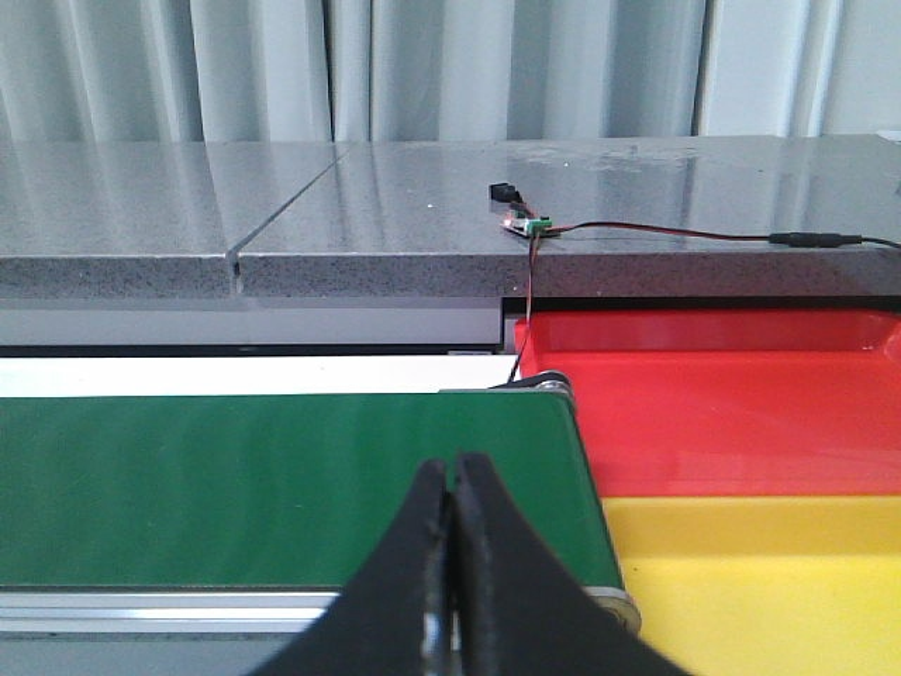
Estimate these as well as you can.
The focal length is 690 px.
Along the approach axis only, how far from the fingertips to the yellow tray at pixel (746, 585) in centimeters? Round it. Write numbers in words. nineteen centimetres
What about the red tray at pixel (701, 402), within 20 centimetres of the jaw tips? no
need to line up on the yellow tray at pixel (746, 585), how much each way
Use centimeters. Round it. Write numbers in words. fifteen centimetres right, then eighteen centimetres down
